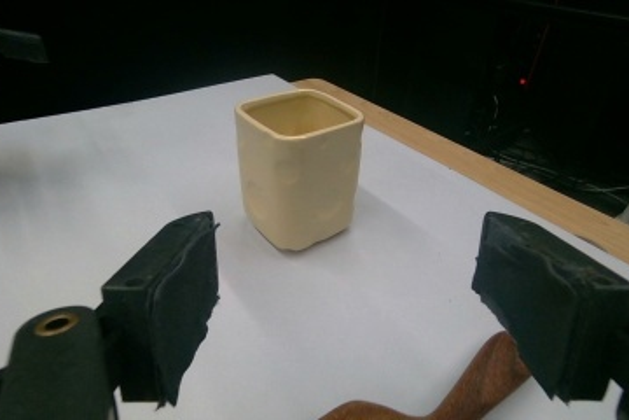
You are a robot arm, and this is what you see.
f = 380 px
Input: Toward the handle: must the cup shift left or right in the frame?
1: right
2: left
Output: 1
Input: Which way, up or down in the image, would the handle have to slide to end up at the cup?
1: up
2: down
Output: 1
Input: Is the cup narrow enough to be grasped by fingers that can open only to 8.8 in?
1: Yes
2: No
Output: 1
